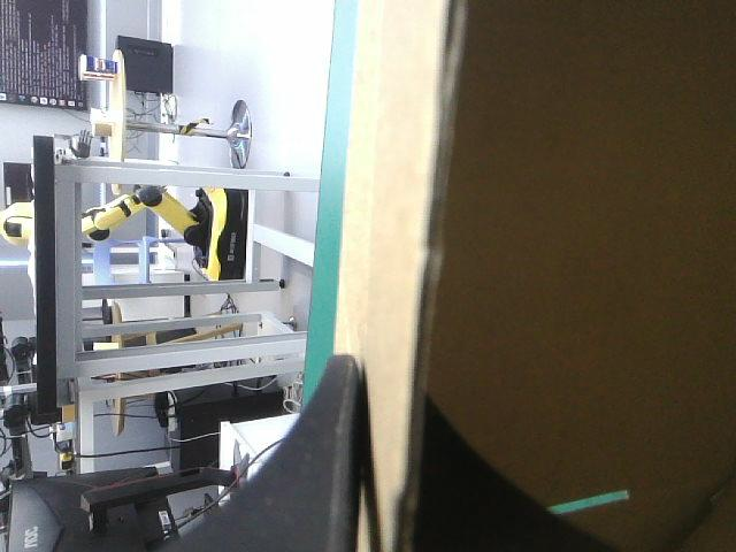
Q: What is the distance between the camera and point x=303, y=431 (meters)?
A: 0.086m
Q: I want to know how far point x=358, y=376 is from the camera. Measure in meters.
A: 0.106m
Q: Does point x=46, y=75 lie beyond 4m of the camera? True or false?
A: false
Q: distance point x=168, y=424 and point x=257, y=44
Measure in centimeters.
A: 124.3cm
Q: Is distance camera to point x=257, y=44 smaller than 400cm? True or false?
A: true
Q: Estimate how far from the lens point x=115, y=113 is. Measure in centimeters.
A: 175.7cm
